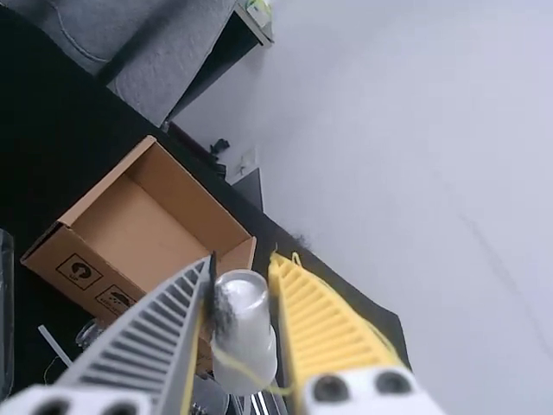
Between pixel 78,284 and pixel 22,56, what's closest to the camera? pixel 78,284
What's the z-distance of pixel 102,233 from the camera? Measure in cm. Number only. 33.2
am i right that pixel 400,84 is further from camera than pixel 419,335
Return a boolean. true
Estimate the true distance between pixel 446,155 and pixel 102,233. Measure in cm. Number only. 72.4
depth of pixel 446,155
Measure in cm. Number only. 82.6
